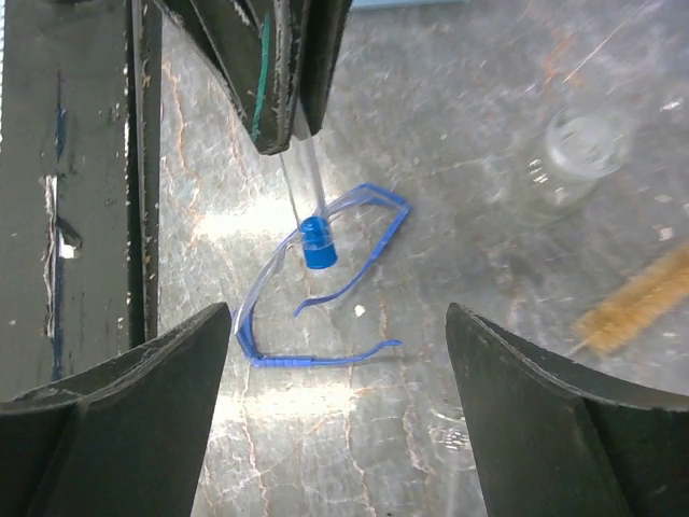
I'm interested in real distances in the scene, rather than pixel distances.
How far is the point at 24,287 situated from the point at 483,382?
356 millimetres

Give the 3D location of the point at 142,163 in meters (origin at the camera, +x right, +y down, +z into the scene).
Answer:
(-0.159, -0.077, 0.333)

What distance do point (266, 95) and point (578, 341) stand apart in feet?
0.789

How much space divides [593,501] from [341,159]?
267 millimetres

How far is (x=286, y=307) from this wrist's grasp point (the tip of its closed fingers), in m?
0.152

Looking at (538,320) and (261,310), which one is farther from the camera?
(261,310)

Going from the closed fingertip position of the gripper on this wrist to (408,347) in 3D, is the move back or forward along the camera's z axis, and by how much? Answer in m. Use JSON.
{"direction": "forward", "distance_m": 0.131}

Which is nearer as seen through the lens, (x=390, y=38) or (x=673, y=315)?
(x=673, y=315)

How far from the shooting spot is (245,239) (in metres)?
0.308

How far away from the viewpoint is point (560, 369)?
0.289 ft

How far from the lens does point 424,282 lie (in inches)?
11.20

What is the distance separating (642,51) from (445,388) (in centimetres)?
26.7

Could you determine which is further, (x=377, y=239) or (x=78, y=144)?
(x=78, y=144)

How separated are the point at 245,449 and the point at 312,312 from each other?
0.103 metres

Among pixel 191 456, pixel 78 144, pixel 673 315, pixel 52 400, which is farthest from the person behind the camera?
pixel 78 144

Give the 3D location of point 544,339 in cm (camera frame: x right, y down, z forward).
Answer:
(12.9, 5.1, 26.8)

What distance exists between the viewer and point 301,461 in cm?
27.8

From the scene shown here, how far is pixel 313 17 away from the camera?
129 mm

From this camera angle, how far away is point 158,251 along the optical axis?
1.043 feet

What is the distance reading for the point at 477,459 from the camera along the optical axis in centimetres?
12.0

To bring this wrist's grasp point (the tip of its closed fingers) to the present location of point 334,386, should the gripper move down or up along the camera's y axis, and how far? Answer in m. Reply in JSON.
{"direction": "down", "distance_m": 0.064}

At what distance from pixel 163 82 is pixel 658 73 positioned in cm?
36.5

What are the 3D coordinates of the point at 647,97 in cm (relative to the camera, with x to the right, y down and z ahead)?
(20.6, -10.9, 28.1)

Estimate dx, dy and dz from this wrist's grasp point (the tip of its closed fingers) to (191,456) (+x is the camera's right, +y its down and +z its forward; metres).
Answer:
(-0.039, 0.032, -0.037)

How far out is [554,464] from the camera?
0.076m

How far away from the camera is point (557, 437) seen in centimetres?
7.5

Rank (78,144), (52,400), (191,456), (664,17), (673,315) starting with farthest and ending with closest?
(78,144)
(664,17)
(673,315)
(191,456)
(52,400)
